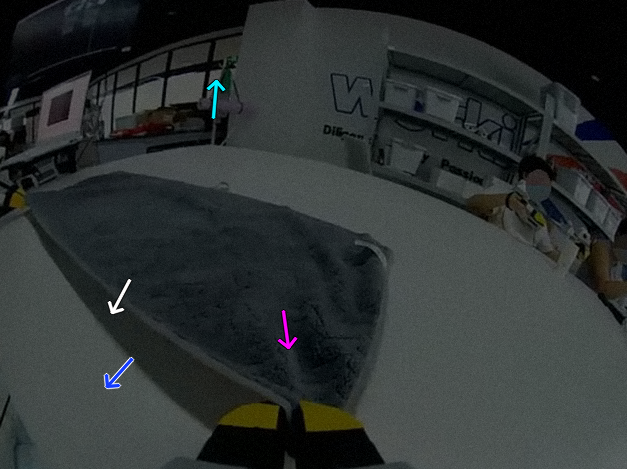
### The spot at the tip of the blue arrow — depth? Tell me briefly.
Somewhere near 9.9 centimeters.

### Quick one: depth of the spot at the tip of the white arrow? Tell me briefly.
15.4 centimeters or so.

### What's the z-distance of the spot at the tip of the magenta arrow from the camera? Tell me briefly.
It's roughly 14.2 centimeters from the lens.

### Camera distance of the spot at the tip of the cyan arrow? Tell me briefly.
Its depth is about 308.7 centimeters.

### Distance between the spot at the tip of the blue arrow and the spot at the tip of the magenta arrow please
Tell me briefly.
They're about 12.4 centimeters apart.

